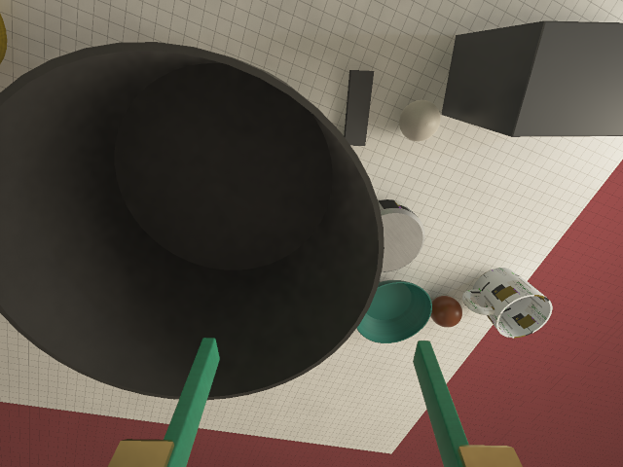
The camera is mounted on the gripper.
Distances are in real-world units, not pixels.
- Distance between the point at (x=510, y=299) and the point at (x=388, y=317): 15.4 cm
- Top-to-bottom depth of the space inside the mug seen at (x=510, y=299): 6.1 cm
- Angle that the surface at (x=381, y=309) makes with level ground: 0°
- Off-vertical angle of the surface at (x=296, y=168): 90°
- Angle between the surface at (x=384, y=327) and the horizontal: 55°
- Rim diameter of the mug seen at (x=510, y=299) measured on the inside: 6.6 cm
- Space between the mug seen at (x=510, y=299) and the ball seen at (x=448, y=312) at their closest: 0.7 cm
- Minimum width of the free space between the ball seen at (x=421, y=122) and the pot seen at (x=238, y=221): 7.1 cm
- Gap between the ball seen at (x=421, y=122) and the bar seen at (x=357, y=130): 3.1 cm
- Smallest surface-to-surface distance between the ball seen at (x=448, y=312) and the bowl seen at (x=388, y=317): 1.0 cm
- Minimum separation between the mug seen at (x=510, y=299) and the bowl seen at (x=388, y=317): 4.3 cm
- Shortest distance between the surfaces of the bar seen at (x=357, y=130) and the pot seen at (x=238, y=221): 1.3 cm
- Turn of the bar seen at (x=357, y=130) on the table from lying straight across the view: 87°
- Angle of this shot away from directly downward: 28°
